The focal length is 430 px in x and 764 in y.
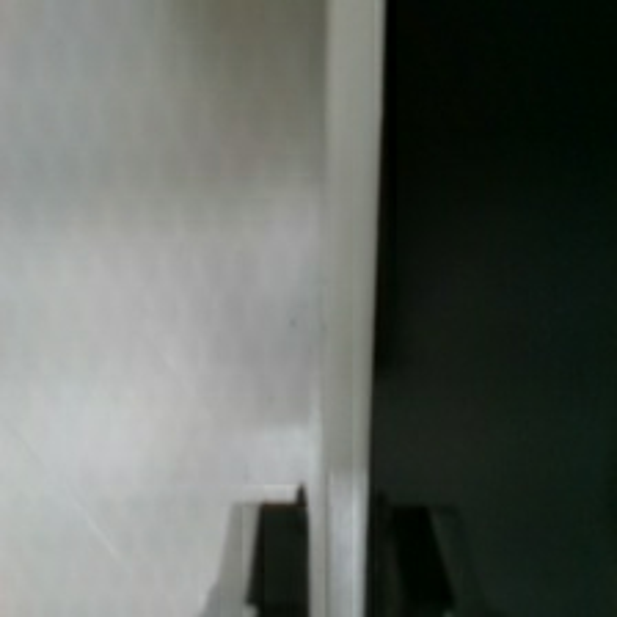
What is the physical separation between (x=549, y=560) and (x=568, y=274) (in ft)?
0.15

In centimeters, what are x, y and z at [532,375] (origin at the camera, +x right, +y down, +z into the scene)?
(5.2, 1.0, 10.4)

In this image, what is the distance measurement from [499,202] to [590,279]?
2.5 centimetres

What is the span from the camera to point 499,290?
0.325 feet

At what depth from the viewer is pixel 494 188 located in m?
0.09

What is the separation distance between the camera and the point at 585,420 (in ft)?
0.35

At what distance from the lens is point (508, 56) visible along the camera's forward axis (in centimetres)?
8.8

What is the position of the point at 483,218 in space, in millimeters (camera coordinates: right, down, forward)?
(37, -10, 95)

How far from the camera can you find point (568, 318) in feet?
0.33

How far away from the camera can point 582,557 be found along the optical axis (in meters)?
0.12

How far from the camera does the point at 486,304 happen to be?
0.327ft

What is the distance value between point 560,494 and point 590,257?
3.6cm

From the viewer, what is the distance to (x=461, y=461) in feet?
0.36

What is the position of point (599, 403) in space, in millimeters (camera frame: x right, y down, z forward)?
(69, 14, 106)

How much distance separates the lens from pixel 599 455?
10.9 cm

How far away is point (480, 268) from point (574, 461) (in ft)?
0.13
